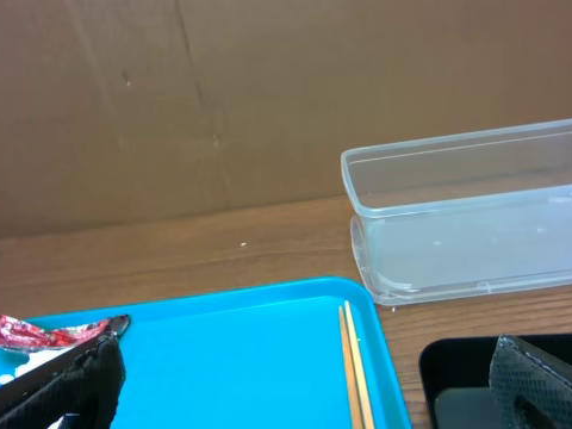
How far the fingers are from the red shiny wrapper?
The gap is 39.7 centimeters.
